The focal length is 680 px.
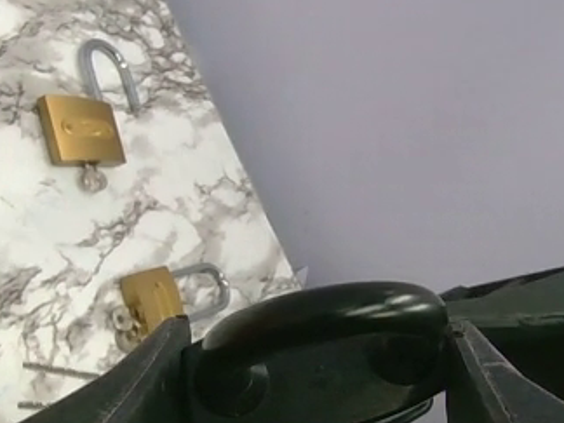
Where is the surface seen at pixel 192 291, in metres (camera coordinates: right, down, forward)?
(-0.077, 0.071, 0.606)

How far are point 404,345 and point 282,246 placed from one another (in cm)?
68.0

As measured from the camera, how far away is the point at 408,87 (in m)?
0.684

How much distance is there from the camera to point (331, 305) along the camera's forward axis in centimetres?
11.9

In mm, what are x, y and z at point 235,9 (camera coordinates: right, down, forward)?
(-46, -210, 732)

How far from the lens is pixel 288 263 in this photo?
75.7 cm

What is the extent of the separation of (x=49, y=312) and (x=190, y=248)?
0.555 feet

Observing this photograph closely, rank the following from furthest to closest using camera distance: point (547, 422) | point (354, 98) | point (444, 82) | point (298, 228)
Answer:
point (298, 228), point (354, 98), point (444, 82), point (547, 422)

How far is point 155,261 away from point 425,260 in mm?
310

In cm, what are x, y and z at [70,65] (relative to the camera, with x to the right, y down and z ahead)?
(-16.7, -11.6, 56.8)

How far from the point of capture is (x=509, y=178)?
0.672m

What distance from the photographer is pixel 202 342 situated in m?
0.130

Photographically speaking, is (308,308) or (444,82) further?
(444,82)

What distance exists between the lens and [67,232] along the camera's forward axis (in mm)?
512

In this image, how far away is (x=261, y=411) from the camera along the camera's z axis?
0.442ft

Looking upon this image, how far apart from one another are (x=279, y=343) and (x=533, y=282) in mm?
94

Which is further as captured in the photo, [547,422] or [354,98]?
[354,98]

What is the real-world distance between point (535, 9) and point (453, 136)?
14.2cm

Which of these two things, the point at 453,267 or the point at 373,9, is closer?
the point at 373,9

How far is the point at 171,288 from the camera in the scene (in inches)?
22.09

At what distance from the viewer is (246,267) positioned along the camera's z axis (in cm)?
68.5

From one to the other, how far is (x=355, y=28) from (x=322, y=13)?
0.123ft

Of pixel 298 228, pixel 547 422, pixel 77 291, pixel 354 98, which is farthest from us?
pixel 298 228
